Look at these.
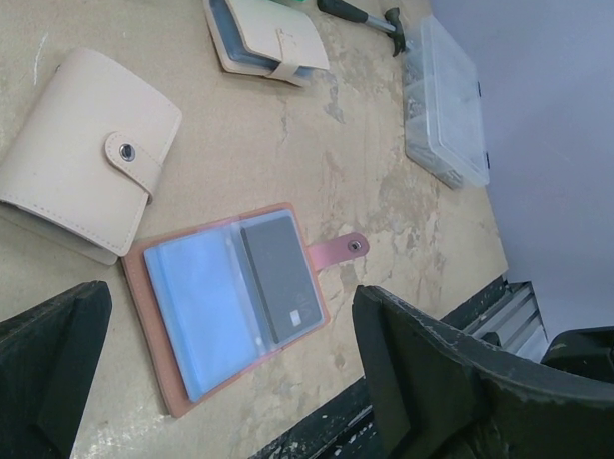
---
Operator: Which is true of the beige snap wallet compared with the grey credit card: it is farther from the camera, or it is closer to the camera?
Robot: closer
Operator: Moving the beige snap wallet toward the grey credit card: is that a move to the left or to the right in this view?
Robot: right
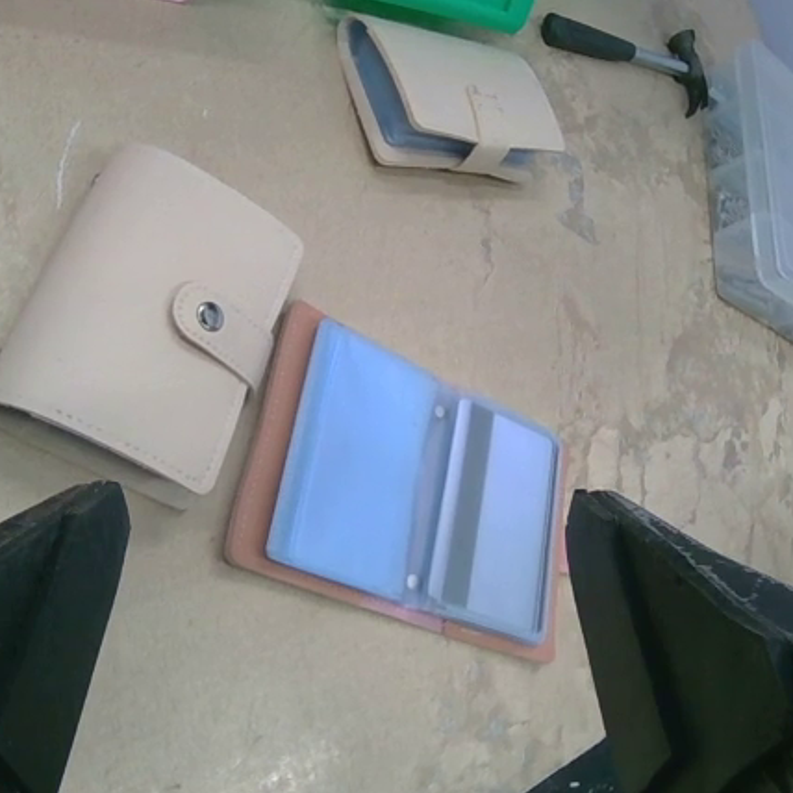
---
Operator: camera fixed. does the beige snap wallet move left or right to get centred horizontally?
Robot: right
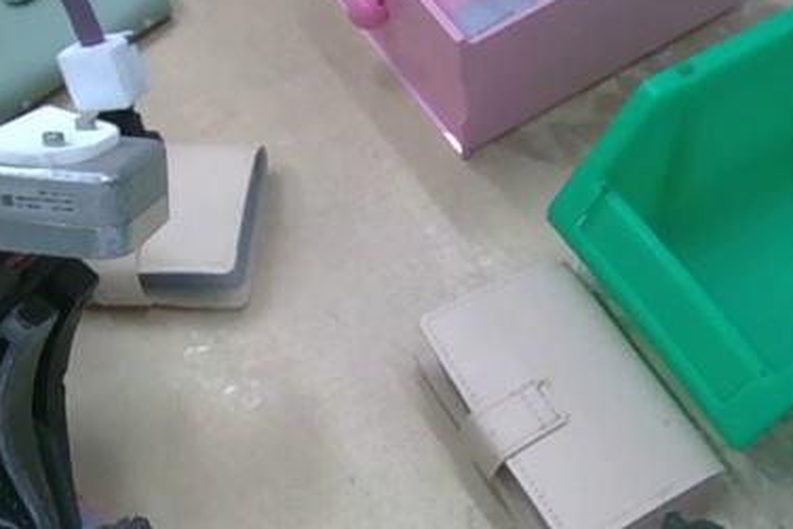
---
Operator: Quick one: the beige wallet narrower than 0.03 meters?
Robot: no
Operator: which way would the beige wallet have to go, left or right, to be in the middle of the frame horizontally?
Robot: left
